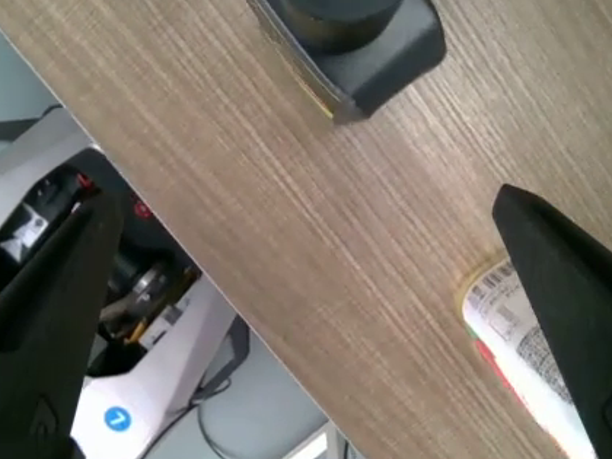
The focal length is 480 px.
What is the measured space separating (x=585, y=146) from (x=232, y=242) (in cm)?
17.9

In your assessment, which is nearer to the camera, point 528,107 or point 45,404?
point 45,404

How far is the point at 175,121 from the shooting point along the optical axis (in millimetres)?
237

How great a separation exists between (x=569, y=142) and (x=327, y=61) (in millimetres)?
161

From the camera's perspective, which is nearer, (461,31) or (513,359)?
(513,359)

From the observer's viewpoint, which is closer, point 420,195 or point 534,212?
point 534,212

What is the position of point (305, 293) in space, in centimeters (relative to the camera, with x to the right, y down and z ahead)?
(-0.1, 3.4, 25.2)

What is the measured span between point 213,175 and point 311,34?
0.133 meters

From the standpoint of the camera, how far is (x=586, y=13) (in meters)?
0.228

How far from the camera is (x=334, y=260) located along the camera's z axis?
0.815 feet

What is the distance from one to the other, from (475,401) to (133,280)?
0.672m

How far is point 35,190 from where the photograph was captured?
76.6cm

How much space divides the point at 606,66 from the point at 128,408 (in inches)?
32.67

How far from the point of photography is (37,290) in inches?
3.29

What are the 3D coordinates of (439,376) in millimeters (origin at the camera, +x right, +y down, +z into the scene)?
(70, 78, 259)

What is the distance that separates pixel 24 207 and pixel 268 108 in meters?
0.710

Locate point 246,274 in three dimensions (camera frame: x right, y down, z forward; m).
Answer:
(-0.031, 0.024, 0.250)

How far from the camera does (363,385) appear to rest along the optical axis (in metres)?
0.260

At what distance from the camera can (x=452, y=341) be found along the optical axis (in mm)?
256

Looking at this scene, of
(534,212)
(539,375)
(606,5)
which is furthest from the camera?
(606,5)

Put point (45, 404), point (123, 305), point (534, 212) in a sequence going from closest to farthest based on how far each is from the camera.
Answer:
point (45, 404) → point (534, 212) → point (123, 305)

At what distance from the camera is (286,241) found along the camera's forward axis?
0.247 m

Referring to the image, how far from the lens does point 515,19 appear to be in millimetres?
228
